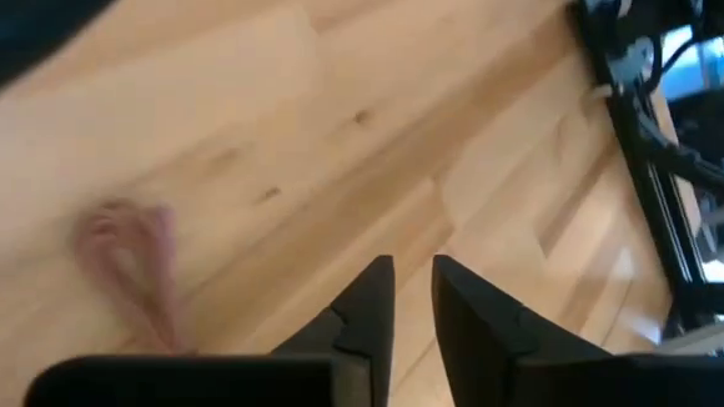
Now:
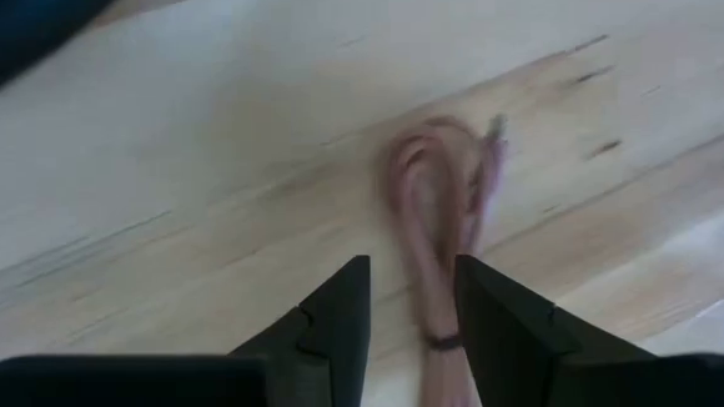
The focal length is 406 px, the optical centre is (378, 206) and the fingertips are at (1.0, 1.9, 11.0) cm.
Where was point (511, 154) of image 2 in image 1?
[180, 218]
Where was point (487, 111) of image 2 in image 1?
[158, 188]
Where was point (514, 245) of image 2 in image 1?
[205, 291]
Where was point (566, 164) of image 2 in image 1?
[238, 212]
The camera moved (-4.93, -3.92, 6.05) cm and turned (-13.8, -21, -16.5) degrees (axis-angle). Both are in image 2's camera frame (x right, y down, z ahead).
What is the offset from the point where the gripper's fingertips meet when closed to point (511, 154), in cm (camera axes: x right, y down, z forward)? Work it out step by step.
Match in image 1: (180, 218)
Lens distortion: small
Without the rotation = (180, 218) rotated by (13.8, 21, 16.5) degrees = (356, 90)
Disparity in x = 356 - 511 = -155 px
Pixels from centre = 356 - 378 = -22 px
Depth = (focal length * move right - pixels from centre * move ahead) / disparity = (406 * (-4.93) - (-22) * 6.05) / (-155) = (-2001.58 - (-133.1)) / (-155) = -1868.48 / (-155) = 12.1 cm
Right of the camera = (x - centre x) * depth / focal length = (511 - 378) * 12.1 / 406 = 4.0 cm
Down from the camera = (y - centre y) * depth / focal length = (154 - 206) * 12.1 / 406 = -1.5 cm
Offset = (right, down, depth) - fingertips = (4.0, -1.5, 12.1) - (1.0, 1.9, 11.0) = (3.0, -3.4, 1.1) cm
Between the fingers? no
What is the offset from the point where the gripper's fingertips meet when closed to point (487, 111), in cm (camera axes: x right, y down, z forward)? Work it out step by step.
Match in image 1: (158, 188)
Lens distortion: small
Without the rotation = (158, 188) rotated by (13.8, 21, 16.5) degrees = (344, 57)
Disparity in x = 344 - 487 = -143 px
Pixels from centre = 344 - 378 = -34 px
Depth = (focal length * move right - pixels from centre * move ahead) / disparity = (406 * (-4.93) - (-34) * 6.05) / (-143) = (-2001.58 - (-205.7)) / (-143) = -1795.88 / (-143) = 12.6 cm
Right of the camera = (x - centre x) * depth / focal length = (487 - 378) * 12.6 / 406 = 3.4 cm
Down from the camera = (y - centre y) * depth / focal length = (111 - 206) * 12.6 / 406 = -2.9 cm
Offset = (right, down, depth) - fingertips = (3.4, -2.9, 12.6) - (1.0, 1.9, 11.0) = (2.4, -4.8, 1.6) cm
Between the fingers? no
